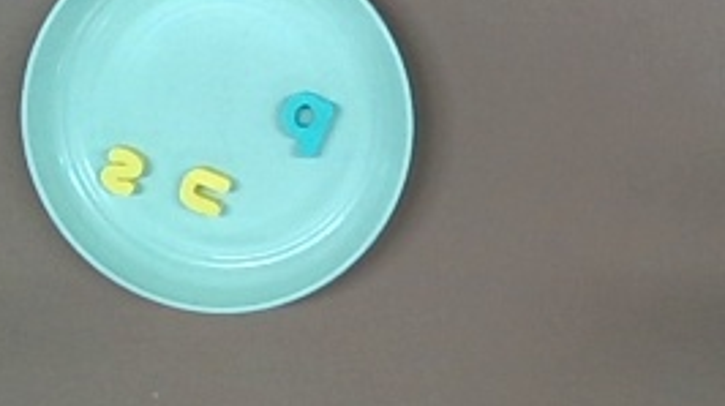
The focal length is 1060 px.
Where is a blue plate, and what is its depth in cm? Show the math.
Position in the image: (205, 47)
Endpoints: (23, 119), (412, 119)
Span in the image = 412 − 23 = 389 px
Physical span ≈ 19.9 cm
Depth = focal length × physical span ÷ span in the image = 1060 × 19.9 ÷ 389 = 54.2 cm
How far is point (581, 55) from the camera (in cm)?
54.7
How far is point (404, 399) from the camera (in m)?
0.57
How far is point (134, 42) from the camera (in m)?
0.54
